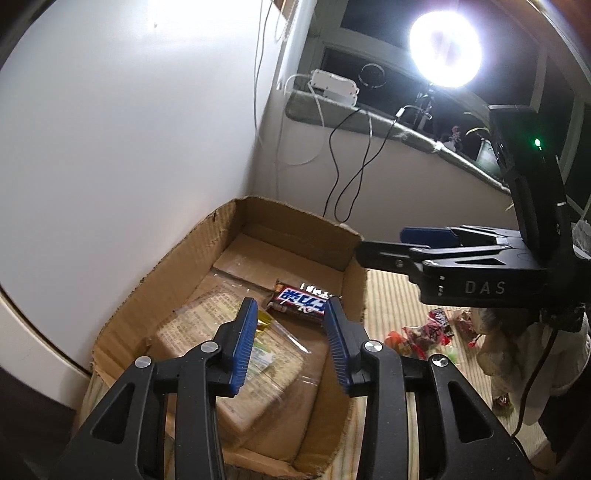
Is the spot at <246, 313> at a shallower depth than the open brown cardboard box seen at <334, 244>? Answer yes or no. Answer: yes
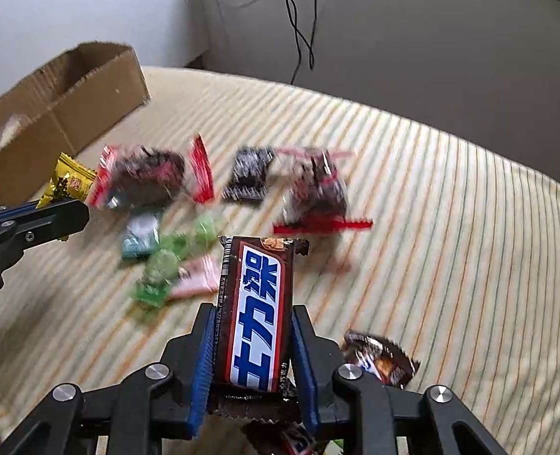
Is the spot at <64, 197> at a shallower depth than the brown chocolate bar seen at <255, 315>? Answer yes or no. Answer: no
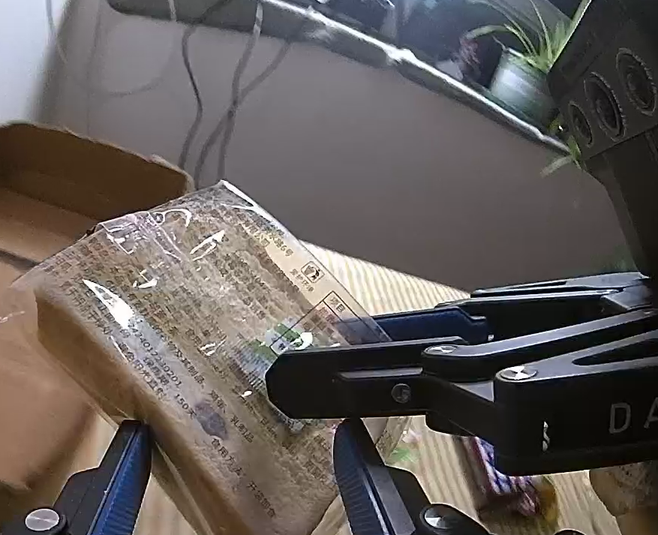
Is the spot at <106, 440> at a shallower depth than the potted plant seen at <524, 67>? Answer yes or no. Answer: yes
